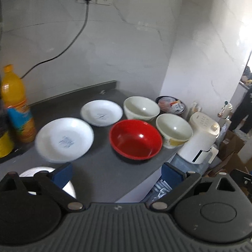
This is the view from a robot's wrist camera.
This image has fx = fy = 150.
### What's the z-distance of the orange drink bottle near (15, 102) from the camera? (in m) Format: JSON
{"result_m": 0.346}

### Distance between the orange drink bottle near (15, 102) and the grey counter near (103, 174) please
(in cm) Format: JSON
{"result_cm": 36.5}

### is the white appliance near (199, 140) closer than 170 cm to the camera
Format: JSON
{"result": true}

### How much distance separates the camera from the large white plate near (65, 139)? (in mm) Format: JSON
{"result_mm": 504}

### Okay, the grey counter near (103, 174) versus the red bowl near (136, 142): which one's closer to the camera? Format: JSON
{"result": "grey counter"}

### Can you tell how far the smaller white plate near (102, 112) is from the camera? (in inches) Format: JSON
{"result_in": 25.9}

